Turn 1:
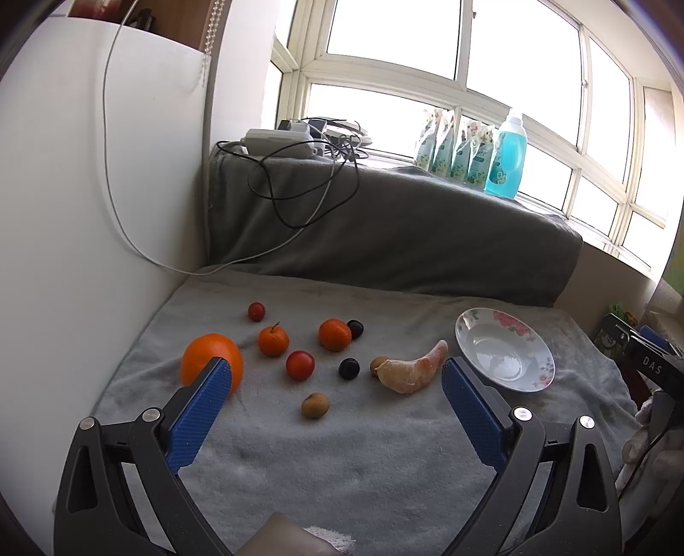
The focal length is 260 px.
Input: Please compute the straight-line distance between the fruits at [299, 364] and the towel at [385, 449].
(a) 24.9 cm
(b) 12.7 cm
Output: (b) 12.7 cm
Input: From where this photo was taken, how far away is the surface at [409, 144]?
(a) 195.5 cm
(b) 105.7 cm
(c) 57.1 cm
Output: (b) 105.7 cm
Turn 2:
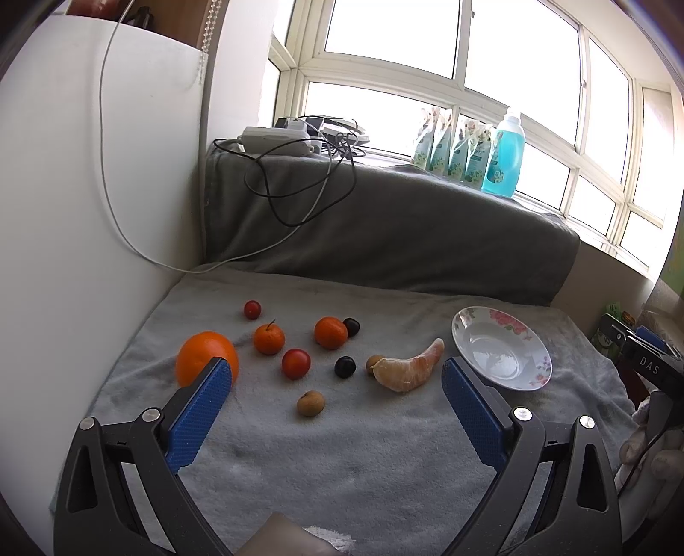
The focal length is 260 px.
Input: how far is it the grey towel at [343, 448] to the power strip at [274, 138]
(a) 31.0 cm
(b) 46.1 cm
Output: (b) 46.1 cm
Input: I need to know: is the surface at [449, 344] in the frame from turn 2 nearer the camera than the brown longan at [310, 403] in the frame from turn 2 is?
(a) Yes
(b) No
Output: (b) No
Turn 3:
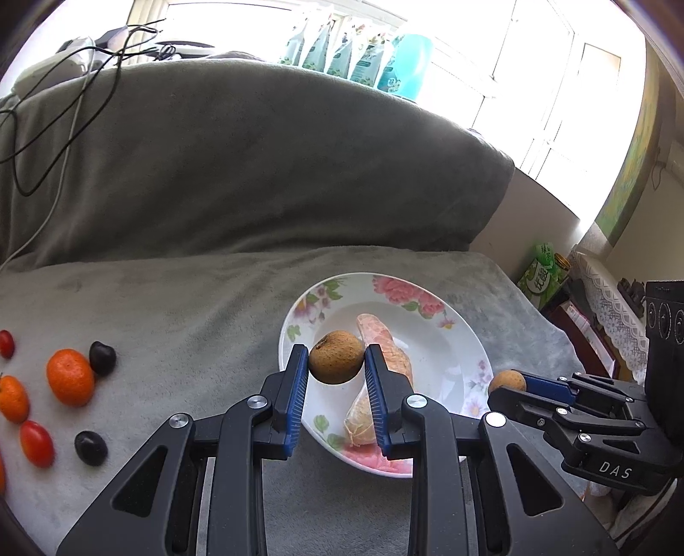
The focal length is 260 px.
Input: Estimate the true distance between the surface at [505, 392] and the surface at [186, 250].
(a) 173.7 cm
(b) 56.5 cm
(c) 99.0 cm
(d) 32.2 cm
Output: (d) 32.2 cm
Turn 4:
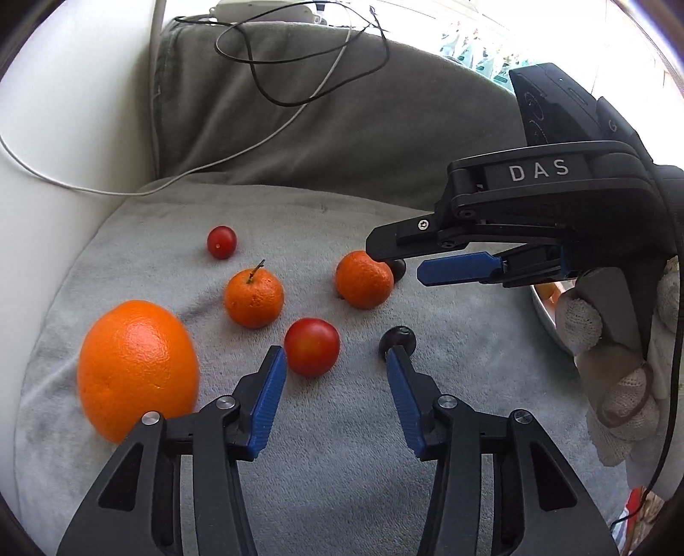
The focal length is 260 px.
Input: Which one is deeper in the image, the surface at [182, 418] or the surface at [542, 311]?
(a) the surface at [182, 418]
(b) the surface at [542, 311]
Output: (b) the surface at [542, 311]
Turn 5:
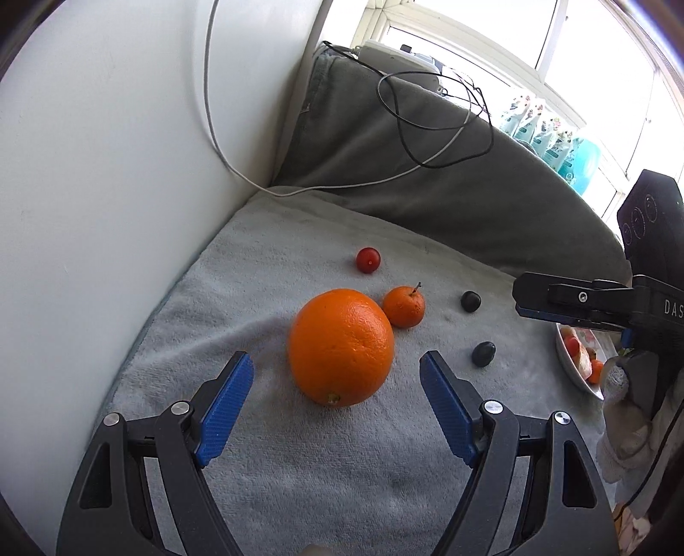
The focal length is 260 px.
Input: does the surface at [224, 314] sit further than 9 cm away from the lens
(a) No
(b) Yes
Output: (b) Yes
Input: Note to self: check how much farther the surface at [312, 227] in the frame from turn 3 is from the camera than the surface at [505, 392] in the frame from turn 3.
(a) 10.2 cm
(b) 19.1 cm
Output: (b) 19.1 cm
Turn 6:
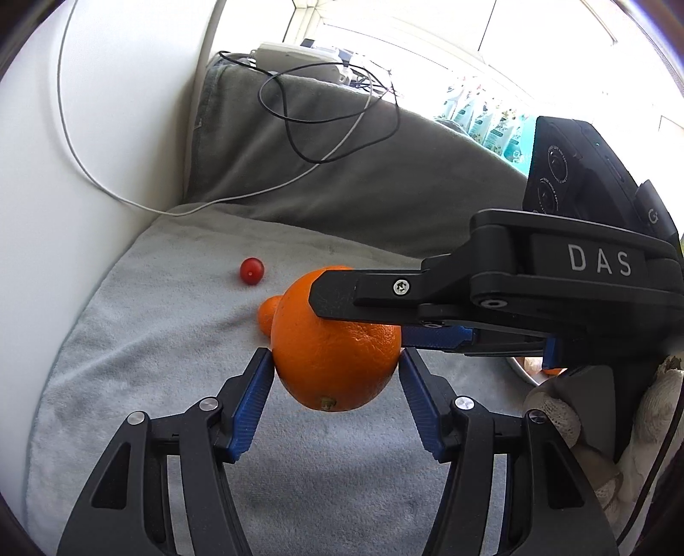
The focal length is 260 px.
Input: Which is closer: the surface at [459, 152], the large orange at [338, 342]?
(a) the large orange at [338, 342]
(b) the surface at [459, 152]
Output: (a) the large orange at [338, 342]
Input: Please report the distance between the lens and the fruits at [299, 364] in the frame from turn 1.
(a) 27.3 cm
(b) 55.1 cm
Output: (a) 27.3 cm
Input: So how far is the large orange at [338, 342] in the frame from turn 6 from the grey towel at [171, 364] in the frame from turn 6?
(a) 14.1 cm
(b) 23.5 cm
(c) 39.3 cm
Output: (a) 14.1 cm
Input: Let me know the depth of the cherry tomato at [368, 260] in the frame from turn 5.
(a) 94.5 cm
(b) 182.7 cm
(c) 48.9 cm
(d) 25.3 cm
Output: (d) 25.3 cm
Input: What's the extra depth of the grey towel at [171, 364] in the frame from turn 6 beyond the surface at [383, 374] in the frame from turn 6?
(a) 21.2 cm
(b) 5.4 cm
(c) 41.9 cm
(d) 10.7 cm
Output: (b) 5.4 cm
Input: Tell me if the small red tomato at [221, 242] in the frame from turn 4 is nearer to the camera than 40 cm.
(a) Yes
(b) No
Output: (a) Yes
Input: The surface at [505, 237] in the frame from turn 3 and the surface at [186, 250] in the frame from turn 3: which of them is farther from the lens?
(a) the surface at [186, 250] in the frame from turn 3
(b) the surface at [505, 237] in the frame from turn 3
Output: (b) the surface at [505, 237] in the frame from turn 3
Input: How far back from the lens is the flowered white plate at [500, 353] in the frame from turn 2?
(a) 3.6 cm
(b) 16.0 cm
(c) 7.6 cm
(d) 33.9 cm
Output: (d) 33.9 cm
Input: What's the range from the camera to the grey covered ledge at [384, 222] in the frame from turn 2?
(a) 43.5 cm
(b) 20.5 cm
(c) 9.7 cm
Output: (a) 43.5 cm
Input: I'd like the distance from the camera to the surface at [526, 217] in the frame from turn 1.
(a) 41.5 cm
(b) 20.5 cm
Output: (a) 41.5 cm
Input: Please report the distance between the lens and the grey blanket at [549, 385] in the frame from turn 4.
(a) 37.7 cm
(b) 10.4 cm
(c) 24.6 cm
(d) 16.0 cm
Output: (d) 16.0 cm
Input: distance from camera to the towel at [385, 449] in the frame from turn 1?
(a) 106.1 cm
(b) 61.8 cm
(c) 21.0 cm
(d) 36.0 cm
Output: (c) 21.0 cm
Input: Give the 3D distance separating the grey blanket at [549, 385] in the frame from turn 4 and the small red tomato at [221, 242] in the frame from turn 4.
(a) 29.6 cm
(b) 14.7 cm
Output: (a) 29.6 cm
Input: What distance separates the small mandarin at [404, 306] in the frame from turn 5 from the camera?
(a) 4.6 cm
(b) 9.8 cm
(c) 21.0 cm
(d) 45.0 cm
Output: (c) 21.0 cm
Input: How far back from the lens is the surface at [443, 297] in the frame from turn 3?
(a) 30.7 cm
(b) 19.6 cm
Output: (a) 30.7 cm
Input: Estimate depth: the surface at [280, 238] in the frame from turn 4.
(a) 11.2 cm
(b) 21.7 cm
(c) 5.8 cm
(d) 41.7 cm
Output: (b) 21.7 cm
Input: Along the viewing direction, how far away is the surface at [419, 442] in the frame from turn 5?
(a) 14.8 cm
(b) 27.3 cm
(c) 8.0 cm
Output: (a) 14.8 cm
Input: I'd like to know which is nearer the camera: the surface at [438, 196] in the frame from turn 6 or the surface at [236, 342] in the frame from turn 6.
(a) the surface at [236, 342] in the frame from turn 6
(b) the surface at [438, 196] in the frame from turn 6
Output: (a) the surface at [236, 342] in the frame from turn 6
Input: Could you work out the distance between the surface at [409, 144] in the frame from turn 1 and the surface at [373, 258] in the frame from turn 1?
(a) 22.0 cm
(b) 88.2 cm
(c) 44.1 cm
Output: (b) 88.2 cm
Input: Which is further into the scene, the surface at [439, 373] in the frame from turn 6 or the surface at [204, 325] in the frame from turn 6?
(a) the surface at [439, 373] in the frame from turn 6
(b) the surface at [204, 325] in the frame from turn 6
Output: (a) the surface at [439, 373] in the frame from turn 6
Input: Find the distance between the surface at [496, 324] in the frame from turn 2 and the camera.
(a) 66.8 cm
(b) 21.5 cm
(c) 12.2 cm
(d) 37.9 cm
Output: (d) 37.9 cm
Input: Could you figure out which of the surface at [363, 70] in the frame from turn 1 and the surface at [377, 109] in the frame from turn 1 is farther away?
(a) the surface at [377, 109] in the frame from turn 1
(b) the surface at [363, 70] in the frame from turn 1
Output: (a) the surface at [377, 109] in the frame from turn 1
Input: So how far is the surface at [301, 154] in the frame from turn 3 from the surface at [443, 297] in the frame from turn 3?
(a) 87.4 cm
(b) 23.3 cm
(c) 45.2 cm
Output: (b) 23.3 cm
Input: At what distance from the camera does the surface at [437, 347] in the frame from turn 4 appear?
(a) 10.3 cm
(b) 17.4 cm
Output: (b) 17.4 cm
